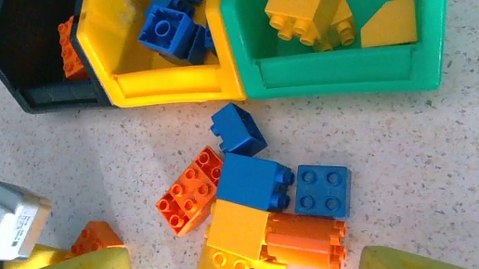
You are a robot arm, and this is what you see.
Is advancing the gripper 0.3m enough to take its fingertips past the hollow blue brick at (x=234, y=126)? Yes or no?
yes
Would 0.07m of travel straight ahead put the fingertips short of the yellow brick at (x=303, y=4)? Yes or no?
yes
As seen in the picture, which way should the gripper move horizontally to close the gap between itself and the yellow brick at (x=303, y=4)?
right
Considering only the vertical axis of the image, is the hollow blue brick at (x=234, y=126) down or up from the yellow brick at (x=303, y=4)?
down
